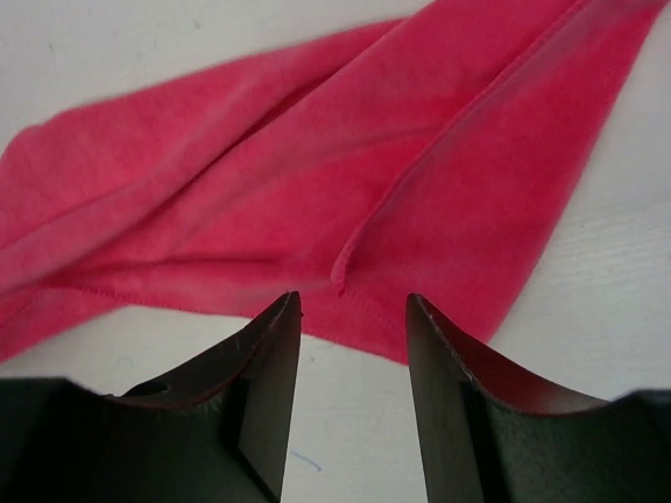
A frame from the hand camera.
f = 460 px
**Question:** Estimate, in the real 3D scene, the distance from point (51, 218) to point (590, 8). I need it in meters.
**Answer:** Approx. 0.330 meters

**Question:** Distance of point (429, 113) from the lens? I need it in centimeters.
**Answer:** Approx. 22.7 centimeters

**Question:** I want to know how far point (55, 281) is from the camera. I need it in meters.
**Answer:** Approx. 0.311 meters

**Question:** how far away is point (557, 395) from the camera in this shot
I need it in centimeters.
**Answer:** Approx. 7.2 centimeters

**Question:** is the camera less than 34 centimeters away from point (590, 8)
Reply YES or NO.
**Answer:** YES

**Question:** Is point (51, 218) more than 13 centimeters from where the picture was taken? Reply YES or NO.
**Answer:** YES

